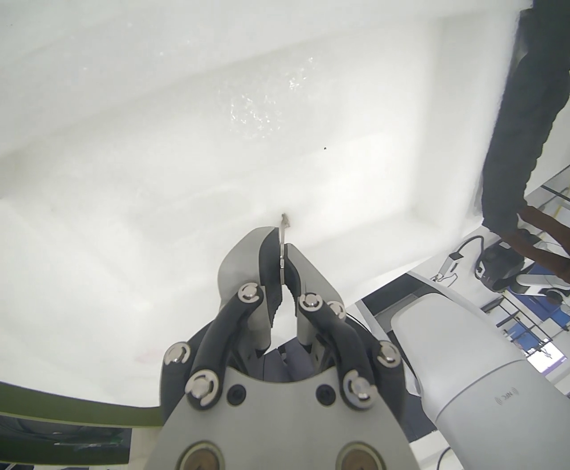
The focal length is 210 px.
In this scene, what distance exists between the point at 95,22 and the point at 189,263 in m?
0.134

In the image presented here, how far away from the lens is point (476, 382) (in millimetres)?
327

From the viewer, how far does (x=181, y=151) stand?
111 mm

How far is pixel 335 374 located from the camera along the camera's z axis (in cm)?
6.4

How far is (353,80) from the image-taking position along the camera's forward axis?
11.1 centimetres

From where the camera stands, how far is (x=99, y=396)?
9.86 inches

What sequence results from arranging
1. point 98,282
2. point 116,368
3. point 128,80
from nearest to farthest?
point 128,80
point 98,282
point 116,368

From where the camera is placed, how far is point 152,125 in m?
0.100

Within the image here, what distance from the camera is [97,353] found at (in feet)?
0.644

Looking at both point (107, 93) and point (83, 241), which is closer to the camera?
point (107, 93)

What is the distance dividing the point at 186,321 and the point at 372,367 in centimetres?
18.2

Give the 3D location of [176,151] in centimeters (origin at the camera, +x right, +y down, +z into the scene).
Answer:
(-5.4, -4.8, 11.0)

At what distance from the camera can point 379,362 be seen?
6.8cm

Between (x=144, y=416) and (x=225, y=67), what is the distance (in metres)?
0.576

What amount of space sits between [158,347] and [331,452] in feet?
0.749

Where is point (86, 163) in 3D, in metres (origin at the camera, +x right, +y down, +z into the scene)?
(-0.096, -0.039, 0.101)
